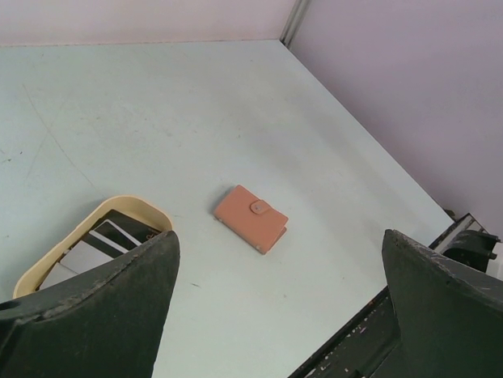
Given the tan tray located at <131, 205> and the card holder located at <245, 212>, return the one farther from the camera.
The card holder.
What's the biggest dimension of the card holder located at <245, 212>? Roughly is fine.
109 millimeters.
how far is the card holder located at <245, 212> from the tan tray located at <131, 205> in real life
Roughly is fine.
171 millimeters.
